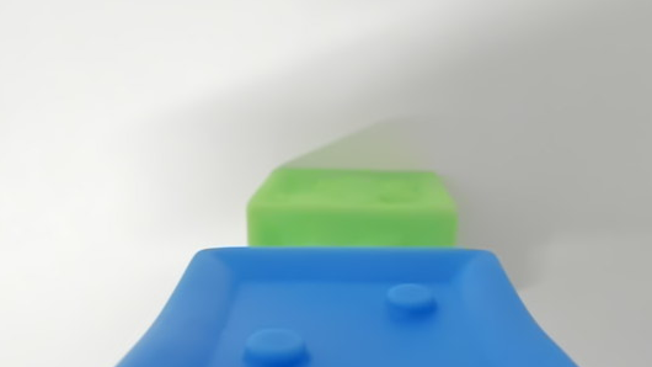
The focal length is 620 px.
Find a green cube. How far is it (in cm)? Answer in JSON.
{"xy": [303, 207], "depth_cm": 15.3}
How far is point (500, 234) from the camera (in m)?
0.206
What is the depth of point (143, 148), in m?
0.198
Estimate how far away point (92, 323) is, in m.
0.215
